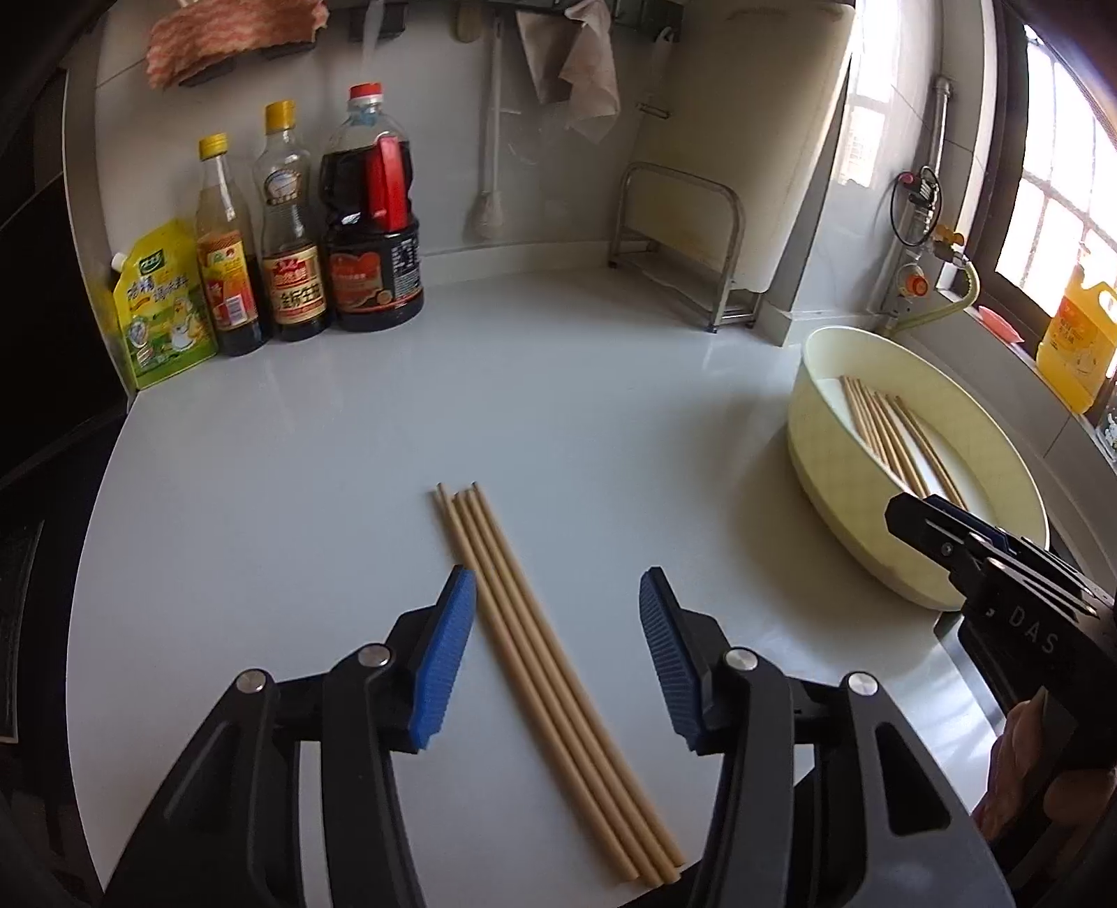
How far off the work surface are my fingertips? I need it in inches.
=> about 3.3 inches
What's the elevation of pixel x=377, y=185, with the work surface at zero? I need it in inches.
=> about 6.0 inches
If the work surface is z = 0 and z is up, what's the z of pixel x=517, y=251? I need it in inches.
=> about 1.3 inches
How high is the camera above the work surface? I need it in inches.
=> about 7.9 inches
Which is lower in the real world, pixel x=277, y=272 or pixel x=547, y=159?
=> pixel x=277, y=272
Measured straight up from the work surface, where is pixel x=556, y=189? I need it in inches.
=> about 4.5 inches
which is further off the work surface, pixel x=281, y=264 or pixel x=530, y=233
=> pixel x=281, y=264
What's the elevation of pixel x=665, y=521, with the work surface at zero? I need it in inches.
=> about 0.0 inches
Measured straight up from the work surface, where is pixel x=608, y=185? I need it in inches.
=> about 4.9 inches
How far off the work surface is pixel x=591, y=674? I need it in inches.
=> about 0.0 inches
